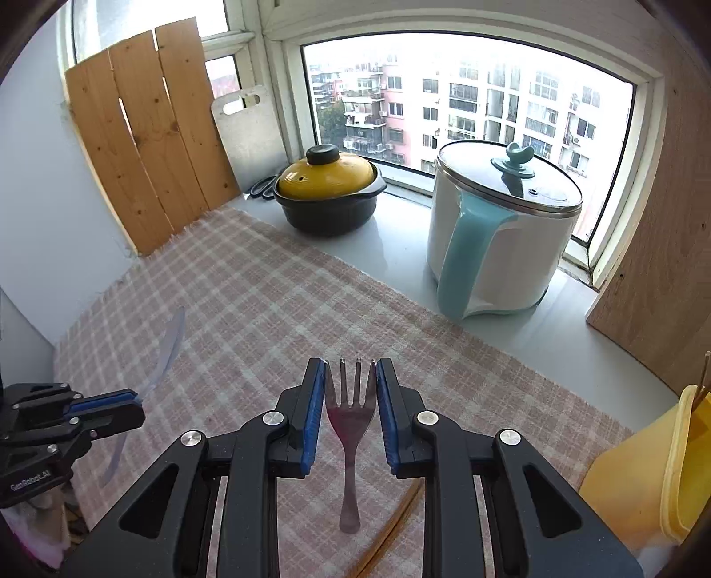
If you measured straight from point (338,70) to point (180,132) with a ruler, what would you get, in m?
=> Estimated: 0.341 m.
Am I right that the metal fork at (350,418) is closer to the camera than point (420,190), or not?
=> yes
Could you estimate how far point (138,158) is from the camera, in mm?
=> 340 mm from the camera.
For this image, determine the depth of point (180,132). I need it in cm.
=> Approximately 37.9 cm.
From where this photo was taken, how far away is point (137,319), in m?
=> About 0.334 m from the camera.
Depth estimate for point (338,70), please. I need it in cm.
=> The depth is 42.1 cm.
